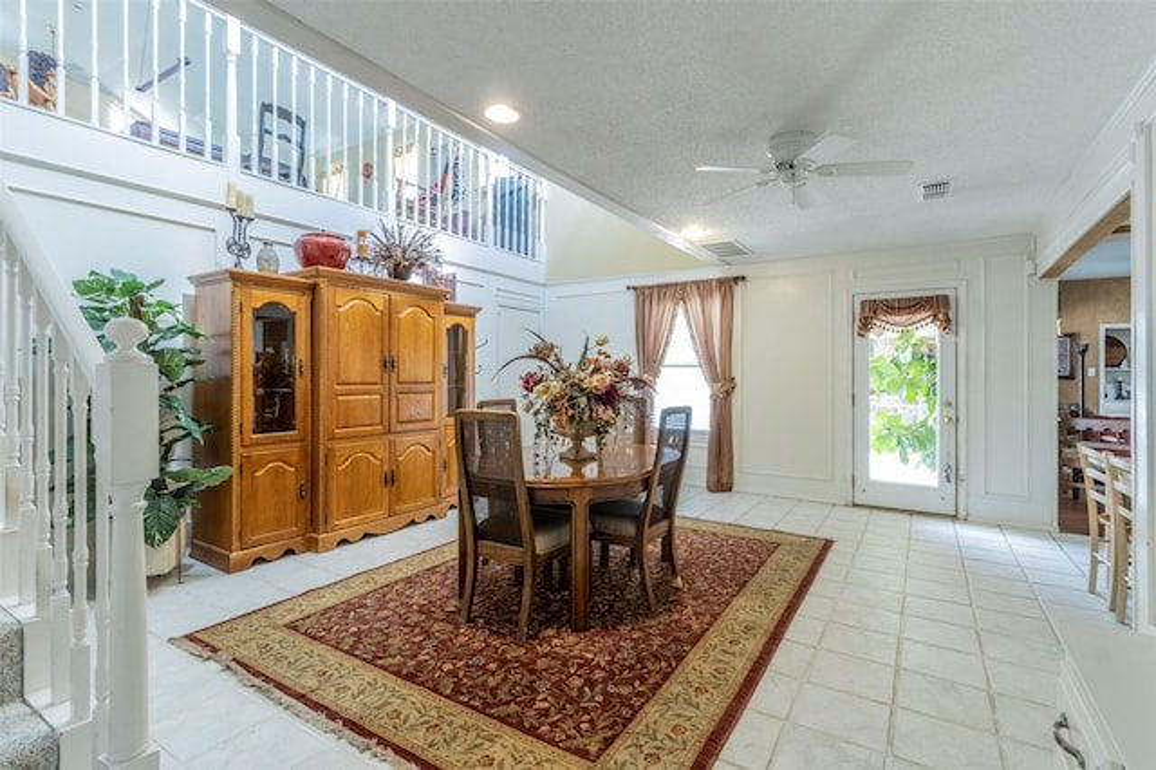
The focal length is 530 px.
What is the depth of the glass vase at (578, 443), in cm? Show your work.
Opposite edges: (575, 418), (575, 462)
Physical size: about 25.8 cm
Size in pixels = 462 - 418 = 44 px
Distance = focal length * physical size / size in pixels = 530 * 25.8 / 44 = 310.8 cm
